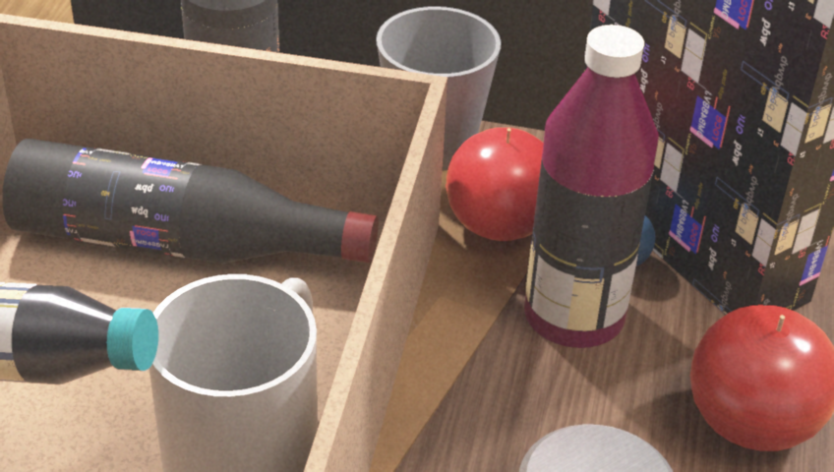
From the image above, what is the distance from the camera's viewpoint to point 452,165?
3.006 ft

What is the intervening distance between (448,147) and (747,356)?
286 millimetres

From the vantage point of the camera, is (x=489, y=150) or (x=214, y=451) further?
(x=489, y=150)

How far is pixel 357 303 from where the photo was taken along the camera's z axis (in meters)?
0.886

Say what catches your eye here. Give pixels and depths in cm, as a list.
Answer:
- mug (233, 355): 77.8 cm

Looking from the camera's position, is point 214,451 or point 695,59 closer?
point 214,451

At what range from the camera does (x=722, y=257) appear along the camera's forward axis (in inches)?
34.56

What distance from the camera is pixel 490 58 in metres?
0.939

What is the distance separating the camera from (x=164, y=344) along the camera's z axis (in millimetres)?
735

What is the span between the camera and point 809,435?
30.89 inches

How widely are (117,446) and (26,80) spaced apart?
270 millimetres

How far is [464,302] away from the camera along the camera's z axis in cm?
89.4

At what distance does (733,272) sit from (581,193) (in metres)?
0.140

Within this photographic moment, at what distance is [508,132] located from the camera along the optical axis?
0.898m

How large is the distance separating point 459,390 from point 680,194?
0.190 meters

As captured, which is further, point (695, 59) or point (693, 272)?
point (693, 272)

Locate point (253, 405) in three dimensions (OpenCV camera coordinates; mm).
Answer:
(-79, 82, 687)

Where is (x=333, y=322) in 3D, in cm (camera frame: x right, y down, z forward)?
(-5.1, 5.3, 87.3)
